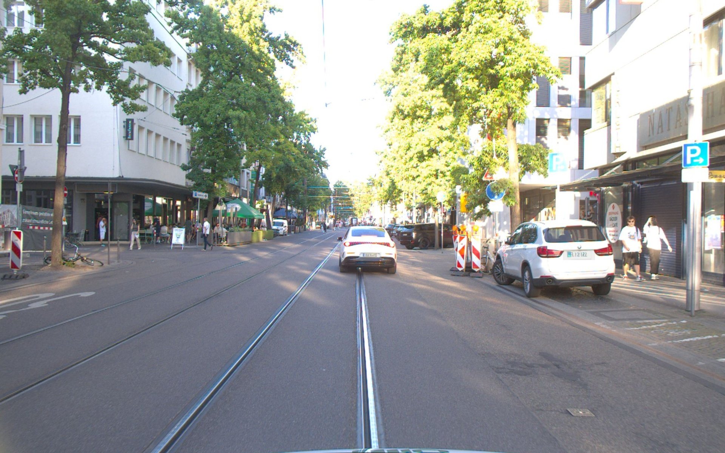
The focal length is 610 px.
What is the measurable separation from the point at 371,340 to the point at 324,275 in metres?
10.2

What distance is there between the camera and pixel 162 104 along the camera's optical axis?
4303 cm

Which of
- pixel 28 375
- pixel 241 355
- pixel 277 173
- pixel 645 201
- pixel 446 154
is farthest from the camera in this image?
pixel 277 173

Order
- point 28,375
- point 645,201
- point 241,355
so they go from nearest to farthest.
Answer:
1. point 28,375
2. point 241,355
3. point 645,201

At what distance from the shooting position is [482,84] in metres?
20.5

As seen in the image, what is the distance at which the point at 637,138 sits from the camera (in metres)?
19.7

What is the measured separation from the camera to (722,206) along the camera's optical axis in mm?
16481

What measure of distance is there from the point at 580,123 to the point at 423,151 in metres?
10.0

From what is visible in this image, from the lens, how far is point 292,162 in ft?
217

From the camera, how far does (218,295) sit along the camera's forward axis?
13.1 meters

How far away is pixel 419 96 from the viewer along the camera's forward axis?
38451 millimetres

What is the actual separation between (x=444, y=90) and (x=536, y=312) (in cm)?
1229

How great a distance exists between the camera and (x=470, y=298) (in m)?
13.5

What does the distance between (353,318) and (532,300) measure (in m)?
5.30

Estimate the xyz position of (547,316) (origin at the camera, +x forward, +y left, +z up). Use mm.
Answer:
(10943, -3218, -1606)

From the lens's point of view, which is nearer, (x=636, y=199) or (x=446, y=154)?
(x=636, y=199)

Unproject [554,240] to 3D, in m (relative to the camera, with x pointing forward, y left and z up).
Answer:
(13.67, -4.18, -0.38)

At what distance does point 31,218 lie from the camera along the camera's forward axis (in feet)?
81.5

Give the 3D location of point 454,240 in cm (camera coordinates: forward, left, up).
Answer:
(2252, -316, -62)

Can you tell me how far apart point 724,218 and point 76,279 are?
57.6ft

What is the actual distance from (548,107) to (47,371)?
33.4 m

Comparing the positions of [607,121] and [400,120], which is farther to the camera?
[400,120]

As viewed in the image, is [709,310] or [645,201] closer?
[709,310]
